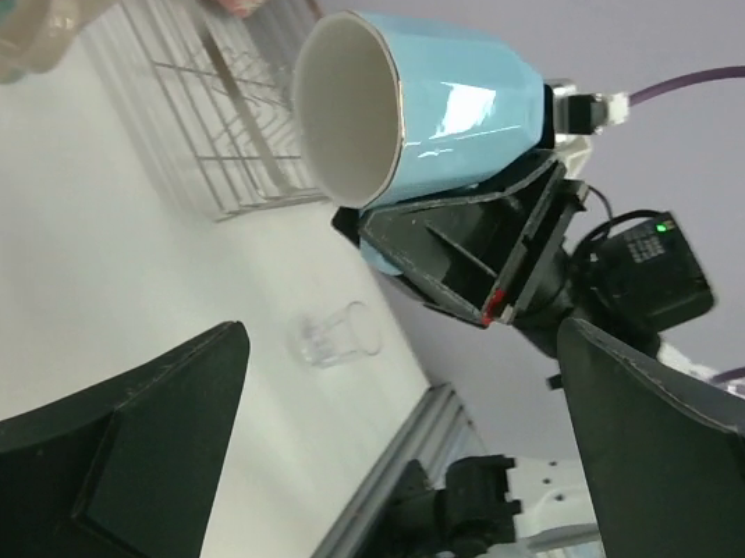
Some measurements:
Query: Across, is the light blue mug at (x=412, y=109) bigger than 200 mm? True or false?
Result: false
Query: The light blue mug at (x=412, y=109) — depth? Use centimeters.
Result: 21.7 cm
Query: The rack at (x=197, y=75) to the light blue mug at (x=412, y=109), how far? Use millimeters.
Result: 516 mm
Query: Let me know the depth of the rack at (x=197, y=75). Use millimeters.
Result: 642 mm
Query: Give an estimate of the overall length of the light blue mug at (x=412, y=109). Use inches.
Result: 5.0 in
